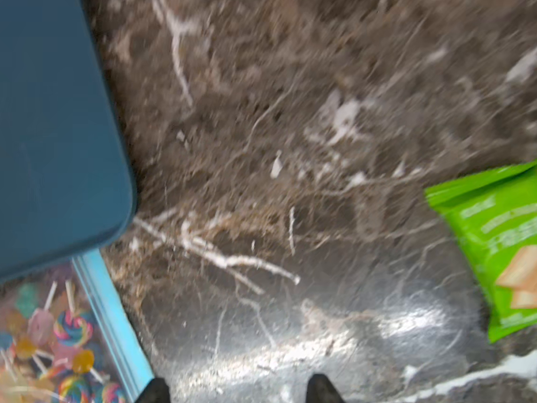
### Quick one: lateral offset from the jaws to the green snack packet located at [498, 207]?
Right 0.127m.

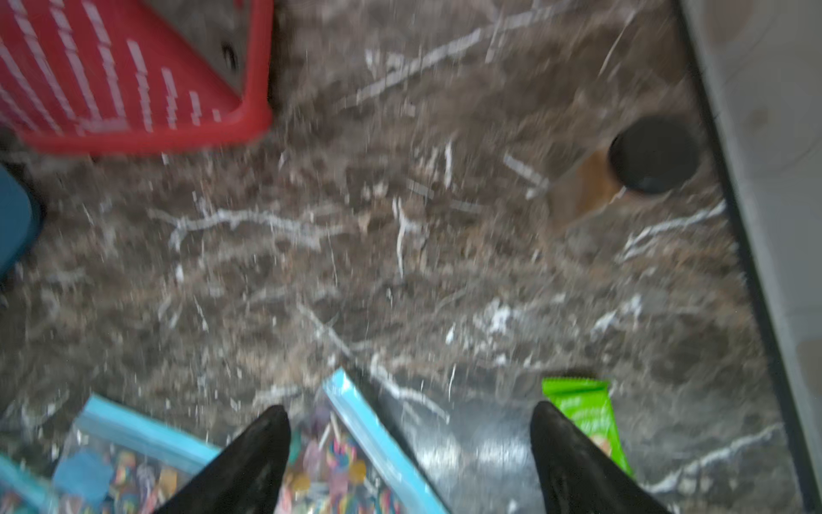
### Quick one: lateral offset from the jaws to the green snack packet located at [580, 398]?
Right 0.136m.

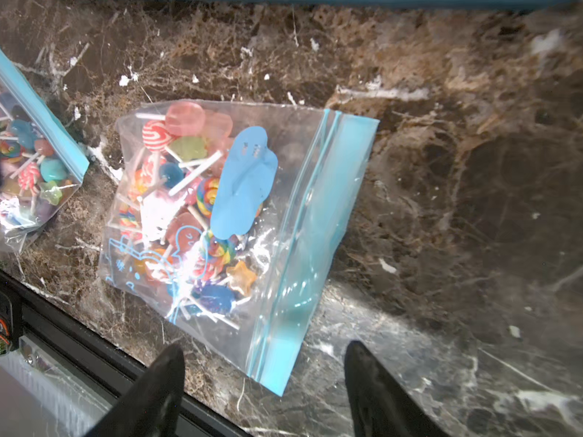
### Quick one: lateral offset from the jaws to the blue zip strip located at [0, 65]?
Left 0.235m.

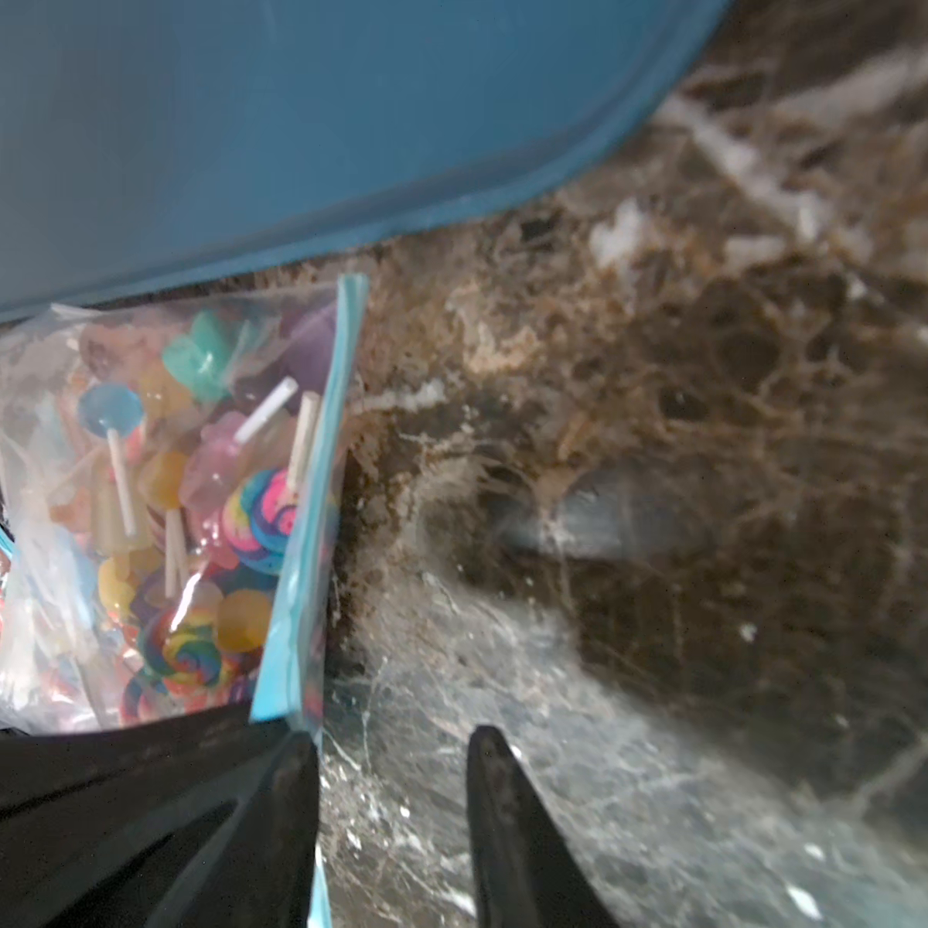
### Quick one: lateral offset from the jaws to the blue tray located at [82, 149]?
Left 0.089m.

